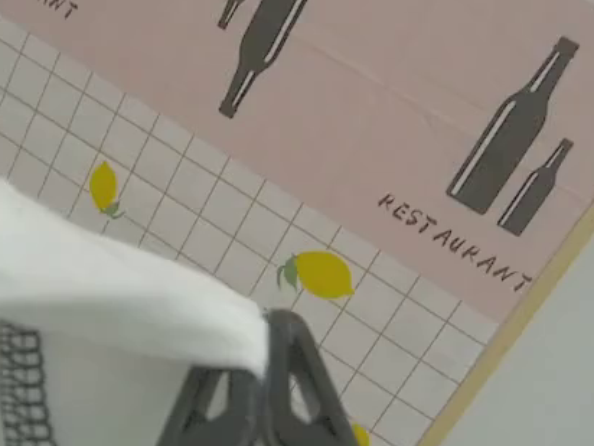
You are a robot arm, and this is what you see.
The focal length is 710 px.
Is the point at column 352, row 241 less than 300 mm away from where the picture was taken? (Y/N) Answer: N.
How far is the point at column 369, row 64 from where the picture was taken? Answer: 29.6 in.
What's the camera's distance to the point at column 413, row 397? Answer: 30.4 in.
